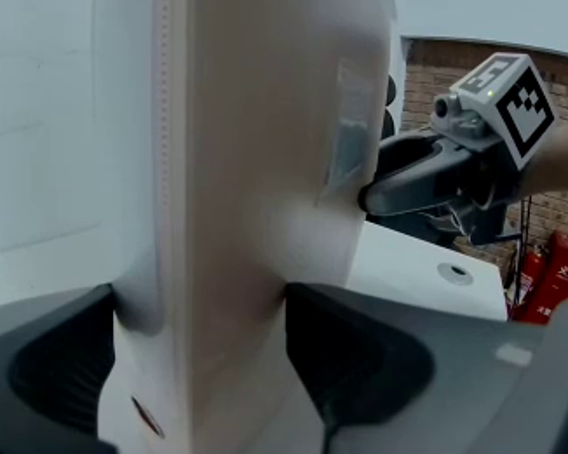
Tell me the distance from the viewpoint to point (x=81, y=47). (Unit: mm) Estimated at 242 millimeters.
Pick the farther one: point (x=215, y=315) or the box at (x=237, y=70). It would be point (x=215, y=315).
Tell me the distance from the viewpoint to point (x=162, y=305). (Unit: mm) Maybe 63 millimeters.
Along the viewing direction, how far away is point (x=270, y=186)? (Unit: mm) Looks like 79 millimeters.
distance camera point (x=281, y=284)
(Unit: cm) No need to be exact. Somewhere near 11 centimeters.
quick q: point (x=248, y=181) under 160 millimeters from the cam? Yes
